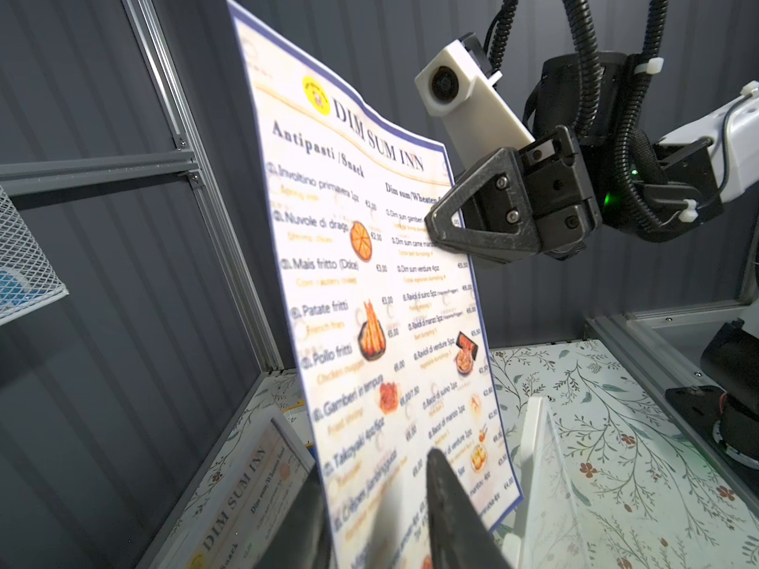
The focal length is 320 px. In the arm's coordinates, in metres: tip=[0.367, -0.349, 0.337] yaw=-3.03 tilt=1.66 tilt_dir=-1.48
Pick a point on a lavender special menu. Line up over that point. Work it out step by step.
Lavender special menu: at (379, 295)
Going straight down, the gripper lands at: (393, 513)
Gap right in the picture ≈ 0.007 m (measured in the arm's xy plane; from this camera angle, the point appears left of the landing spot)
Gap up in the picture ≈ 0.045 m
Picture right, in the arm's axes = (cos(yaw), sin(yaw)) = (cos(-3.03), sin(-3.03)) = (-0.994, -0.111)
Picture up, in the arm's axes = (-sin(yaw), cos(yaw)) = (0.111, -0.994)
Move = gap right * picture right + gap up * picture up = 0.007 * (-0.994, -0.111) + 0.045 * (0.111, -0.994) = (-0.002, -0.046) m
Target = tip + move = (0.367, -0.349) + (-0.002, -0.046) = (0.365, -0.395) m
Distance to move = sqrt((-0.002)^2 + (-0.046)^2) = 0.046 m
Lined up already (within 0.02 m)? 0.046 >= 0.02, so no
